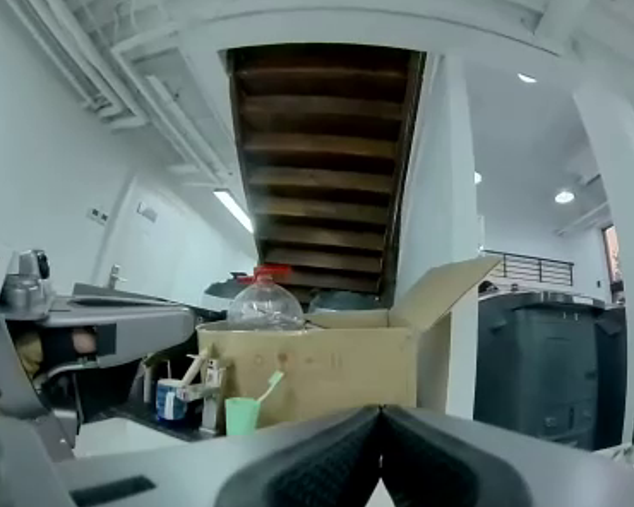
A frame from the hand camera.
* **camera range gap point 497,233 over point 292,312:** 457 cm
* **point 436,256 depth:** 102 cm
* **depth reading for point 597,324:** 68 cm
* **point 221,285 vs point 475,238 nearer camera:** Point 475,238
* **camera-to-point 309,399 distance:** 53 cm
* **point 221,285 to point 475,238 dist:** 148 cm
